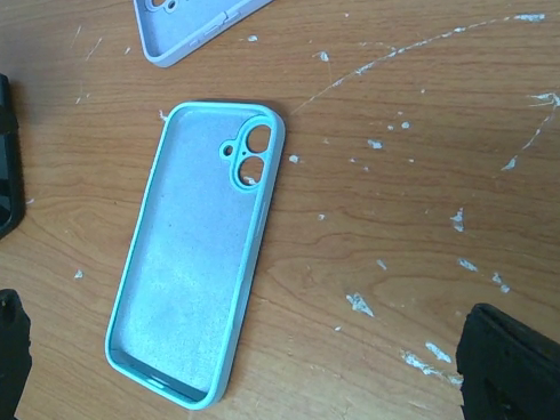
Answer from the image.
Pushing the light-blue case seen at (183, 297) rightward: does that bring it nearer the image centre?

yes

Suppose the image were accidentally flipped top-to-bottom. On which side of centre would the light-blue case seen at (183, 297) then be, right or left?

left

